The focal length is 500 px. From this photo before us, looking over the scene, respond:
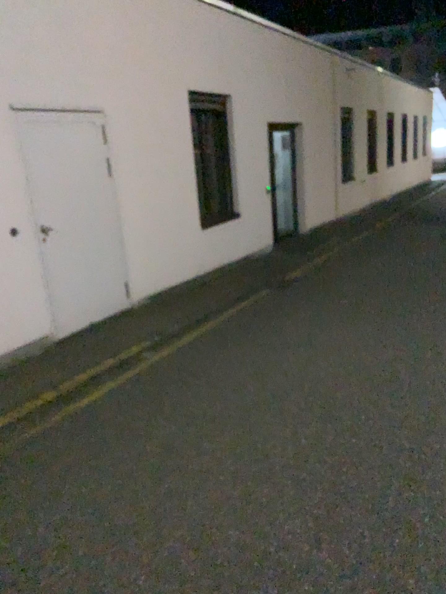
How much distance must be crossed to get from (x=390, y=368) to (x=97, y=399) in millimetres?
2089

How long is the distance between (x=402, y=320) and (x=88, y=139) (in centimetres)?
344

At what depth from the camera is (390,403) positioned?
306cm

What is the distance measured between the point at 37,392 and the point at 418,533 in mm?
2737

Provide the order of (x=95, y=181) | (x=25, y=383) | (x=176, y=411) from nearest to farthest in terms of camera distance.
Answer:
(x=176, y=411) < (x=25, y=383) < (x=95, y=181)

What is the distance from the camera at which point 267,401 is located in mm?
3256

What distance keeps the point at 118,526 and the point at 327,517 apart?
3.03 ft

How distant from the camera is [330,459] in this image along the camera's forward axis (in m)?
2.56

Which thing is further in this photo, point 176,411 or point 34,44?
point 34,44

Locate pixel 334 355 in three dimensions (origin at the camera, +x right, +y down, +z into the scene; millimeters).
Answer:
(876, 503, 3875)

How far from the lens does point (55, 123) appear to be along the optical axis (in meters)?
4.49

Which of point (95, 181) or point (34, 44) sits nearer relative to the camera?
point (34, 44)

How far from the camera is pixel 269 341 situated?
433 cm

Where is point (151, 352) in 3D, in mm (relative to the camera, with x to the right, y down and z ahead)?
(-615, 540, 4312)

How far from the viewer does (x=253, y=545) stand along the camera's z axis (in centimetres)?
203

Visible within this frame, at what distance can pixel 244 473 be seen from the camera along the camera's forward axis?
2.51 m

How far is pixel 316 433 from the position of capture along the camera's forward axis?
111 inches

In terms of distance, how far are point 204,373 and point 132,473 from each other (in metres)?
1.28

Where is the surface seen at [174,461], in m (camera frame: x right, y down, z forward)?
(-0.26, 0.92, 2.67)

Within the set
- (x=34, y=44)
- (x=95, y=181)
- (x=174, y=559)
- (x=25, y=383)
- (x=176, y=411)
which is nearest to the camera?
(x=174, y=559)

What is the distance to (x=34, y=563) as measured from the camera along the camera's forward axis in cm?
206

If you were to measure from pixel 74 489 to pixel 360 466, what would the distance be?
1441mm

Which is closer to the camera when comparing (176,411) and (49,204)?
(176,411)
